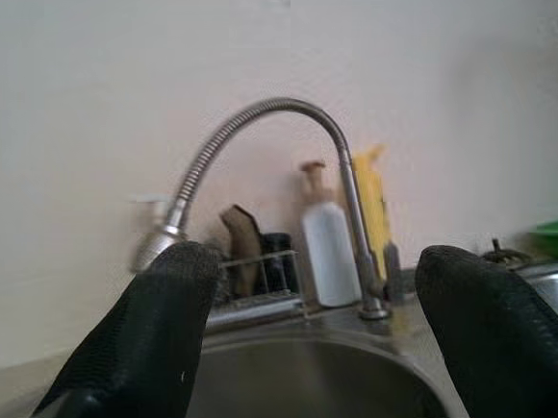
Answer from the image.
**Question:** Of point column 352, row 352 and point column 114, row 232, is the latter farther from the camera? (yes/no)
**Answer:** yes

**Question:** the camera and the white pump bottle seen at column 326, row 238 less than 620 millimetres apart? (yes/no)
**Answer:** yes

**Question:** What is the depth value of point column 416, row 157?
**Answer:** Point column 416, row 157 has a depth from the camera of 563 millimetres.

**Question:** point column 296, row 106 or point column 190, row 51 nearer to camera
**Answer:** In this photo, of point column 296, row 106 and point column 190, row 51, the one closer to the camera is point column 296, row 106.

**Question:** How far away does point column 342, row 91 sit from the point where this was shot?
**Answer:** Point column 342, row 91 is at a depth of 567 millimetres.

